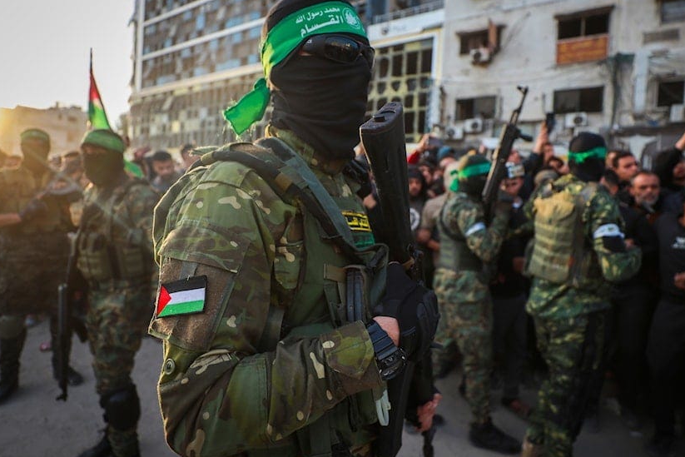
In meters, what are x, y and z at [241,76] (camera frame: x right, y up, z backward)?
(-6.79, 10.39, -29.39)

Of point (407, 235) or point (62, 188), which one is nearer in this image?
point (407, 235)

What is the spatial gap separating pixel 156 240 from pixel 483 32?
19.3 metres

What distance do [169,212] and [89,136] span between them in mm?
2264

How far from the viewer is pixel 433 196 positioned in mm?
5495

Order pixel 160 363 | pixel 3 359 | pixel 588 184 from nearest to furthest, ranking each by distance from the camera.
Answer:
pixel 588 184, pixel 3 359, pixel 160 363

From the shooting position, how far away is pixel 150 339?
557 cm

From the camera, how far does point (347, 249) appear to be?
48.8 inches

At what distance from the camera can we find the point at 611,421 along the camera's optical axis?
380cm

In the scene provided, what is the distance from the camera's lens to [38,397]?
13.0ft

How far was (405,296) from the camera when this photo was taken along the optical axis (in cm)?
128

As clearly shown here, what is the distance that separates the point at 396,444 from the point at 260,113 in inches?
47.1

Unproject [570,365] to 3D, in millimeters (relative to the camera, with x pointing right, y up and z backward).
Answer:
(1509, -905, -2777)

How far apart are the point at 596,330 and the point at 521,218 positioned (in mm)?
1454

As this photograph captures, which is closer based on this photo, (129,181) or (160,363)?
(129,181)

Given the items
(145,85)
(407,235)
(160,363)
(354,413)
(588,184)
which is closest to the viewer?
(354,413)

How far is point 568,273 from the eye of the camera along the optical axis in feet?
9.28

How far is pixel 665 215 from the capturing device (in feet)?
11.6

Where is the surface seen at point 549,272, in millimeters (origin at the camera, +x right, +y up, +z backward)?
(1449, -306, -2925)

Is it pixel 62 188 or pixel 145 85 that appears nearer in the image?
pixel 62 188

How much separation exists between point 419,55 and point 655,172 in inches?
665

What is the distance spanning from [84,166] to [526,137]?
386 centimetres

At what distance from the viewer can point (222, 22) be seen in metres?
30.9
